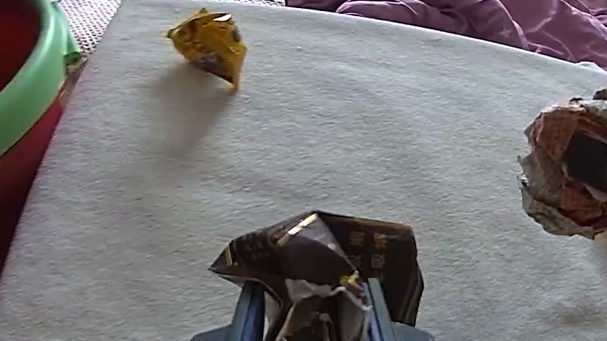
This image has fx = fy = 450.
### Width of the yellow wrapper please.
4.1 cm or so.

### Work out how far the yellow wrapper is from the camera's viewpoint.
That's 27.2 cm.

